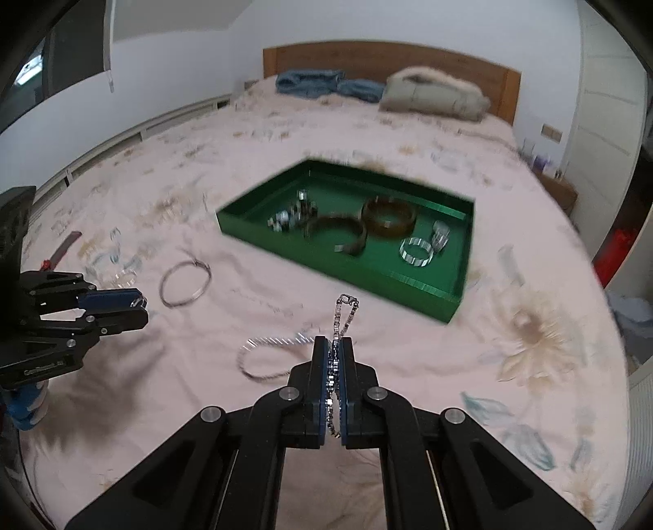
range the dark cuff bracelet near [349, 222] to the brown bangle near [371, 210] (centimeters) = 4
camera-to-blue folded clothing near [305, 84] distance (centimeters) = 117
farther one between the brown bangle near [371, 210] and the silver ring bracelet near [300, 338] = brown bangle
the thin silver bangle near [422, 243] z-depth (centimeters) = 29
